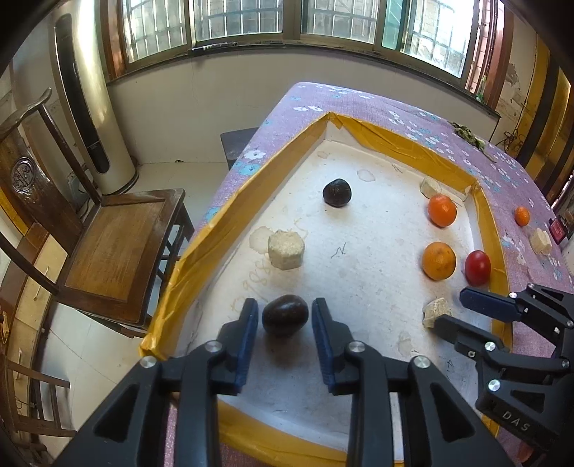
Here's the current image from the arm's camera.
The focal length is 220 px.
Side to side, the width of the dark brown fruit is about 2.7 centimeters.
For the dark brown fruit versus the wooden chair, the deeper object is the wooden chair.
